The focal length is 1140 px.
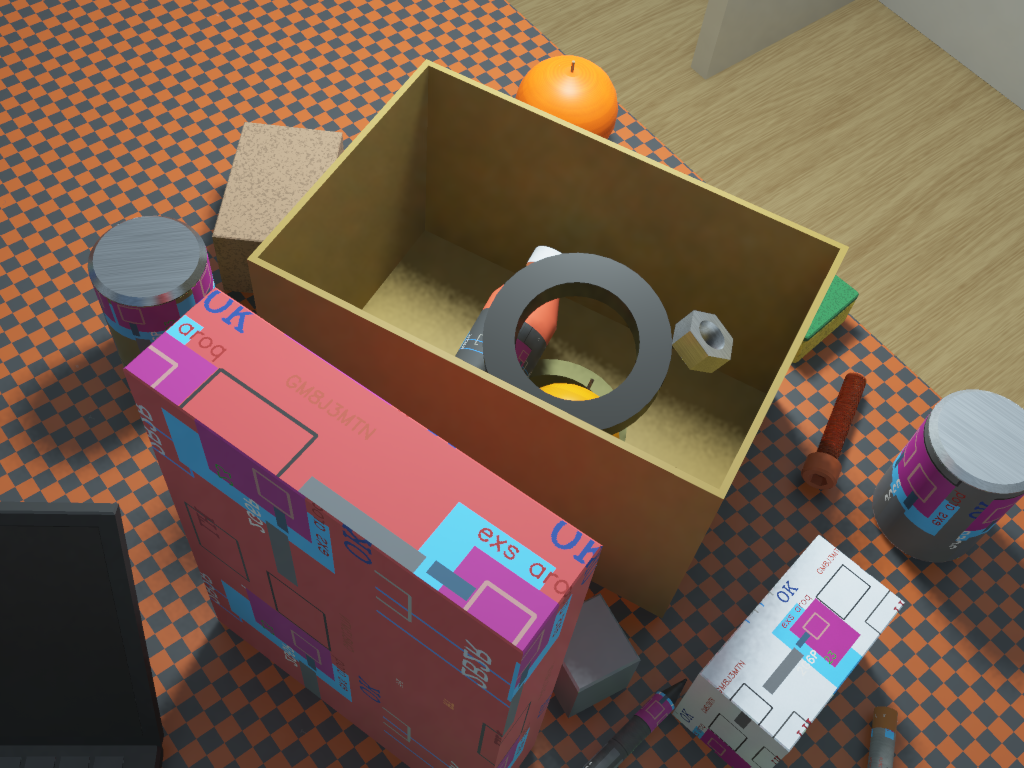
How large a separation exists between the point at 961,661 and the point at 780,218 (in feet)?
1.017

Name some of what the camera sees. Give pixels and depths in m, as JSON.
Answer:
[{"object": "bolt", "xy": [834, 435], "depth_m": 0.800}, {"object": "block", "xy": [594, 659], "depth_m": 0.663}]

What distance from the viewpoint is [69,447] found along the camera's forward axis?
0.770m

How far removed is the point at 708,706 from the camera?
65.6cm

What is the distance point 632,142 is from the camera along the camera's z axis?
3.169ft

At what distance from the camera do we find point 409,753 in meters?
0.648

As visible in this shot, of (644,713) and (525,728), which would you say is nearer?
(525,728)

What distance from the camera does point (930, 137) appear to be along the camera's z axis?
6.880ft

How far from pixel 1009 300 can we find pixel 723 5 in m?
0.703

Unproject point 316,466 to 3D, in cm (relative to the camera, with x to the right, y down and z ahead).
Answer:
(-7.8, 3.3, 45.4)

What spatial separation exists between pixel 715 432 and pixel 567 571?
39.6cm

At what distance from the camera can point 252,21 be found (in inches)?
39.76

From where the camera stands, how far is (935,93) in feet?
7.096

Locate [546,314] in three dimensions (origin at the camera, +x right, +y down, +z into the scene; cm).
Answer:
(2.3, -4.6, 75.4)

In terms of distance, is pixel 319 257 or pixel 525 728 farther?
pixel 319 257

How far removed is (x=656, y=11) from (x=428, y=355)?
1.777 meters

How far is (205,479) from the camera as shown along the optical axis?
0.512 m

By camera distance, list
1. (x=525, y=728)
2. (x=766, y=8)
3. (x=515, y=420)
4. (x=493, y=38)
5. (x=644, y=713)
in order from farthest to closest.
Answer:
(x=766, y=8) > (x=493, y=38) > (x=644, y=713) > (x=515, y=420) > (x=525, y=728)
